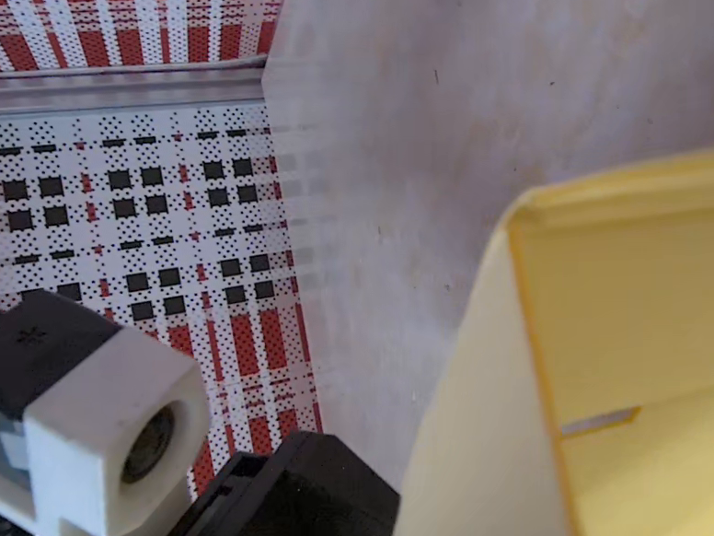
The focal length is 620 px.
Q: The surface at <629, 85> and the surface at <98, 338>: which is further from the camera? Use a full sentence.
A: Comparing the surface at <629, 85> with the surface at <98, 338>, the object at greater depth is the surface at <629, 85>.
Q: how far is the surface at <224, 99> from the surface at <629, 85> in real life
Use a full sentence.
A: The real-world distance between the surface at <629, 85> and the surface at <224, 99> is approximately 643 millimetres.
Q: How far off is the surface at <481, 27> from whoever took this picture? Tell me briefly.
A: The surface at <481, 27> is at a depth of 246 millimetres.
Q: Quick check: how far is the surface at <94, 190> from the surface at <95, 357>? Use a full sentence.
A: Measured point to point, the surface at <94, 190> and the surface at <95, 357> are 645 millimetres apart.
